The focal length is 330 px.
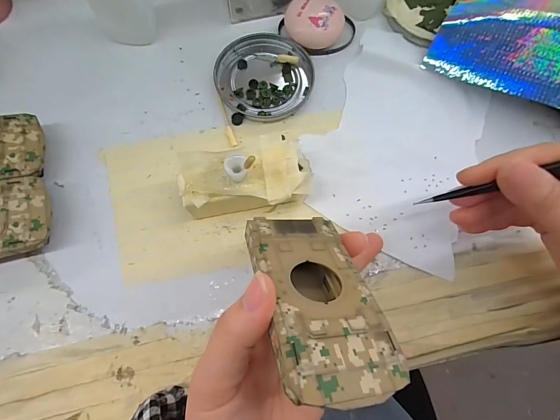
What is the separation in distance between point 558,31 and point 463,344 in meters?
0.25

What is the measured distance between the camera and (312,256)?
16.5 cm

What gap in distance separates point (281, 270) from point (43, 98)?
0.812 feet

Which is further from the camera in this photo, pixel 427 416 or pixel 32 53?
pixel 427 416

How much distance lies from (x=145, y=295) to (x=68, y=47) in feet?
0.73

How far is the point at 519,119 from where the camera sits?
266 millimetres

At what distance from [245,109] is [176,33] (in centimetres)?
9.6

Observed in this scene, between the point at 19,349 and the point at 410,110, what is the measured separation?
1.070ft

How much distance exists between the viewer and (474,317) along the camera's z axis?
22.0 centimetres

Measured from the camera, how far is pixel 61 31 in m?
0.28

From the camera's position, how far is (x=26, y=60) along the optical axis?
0.897 ft

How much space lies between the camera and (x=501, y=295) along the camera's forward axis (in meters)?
0.22

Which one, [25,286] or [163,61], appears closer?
[25,286]

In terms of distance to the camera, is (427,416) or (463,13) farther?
(427,416)

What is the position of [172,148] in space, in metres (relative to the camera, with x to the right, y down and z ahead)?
(-0.084, -0.048, 0.254)

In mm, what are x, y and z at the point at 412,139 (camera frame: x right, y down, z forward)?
(105, -55, 259)

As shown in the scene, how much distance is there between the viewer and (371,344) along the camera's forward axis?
13.1cm

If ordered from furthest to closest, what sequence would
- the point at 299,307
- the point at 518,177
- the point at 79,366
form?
the point at 79,366 > the point at 518,177 > the point at 299,307

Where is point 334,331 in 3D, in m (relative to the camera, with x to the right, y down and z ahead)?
(0.022, 0.049, 0.131)

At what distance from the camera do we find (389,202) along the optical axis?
9.59 inches

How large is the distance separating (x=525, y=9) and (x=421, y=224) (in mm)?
199

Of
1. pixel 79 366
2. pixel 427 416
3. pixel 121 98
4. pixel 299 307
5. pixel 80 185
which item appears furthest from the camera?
pixel 427 416

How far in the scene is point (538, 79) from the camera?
0.25m
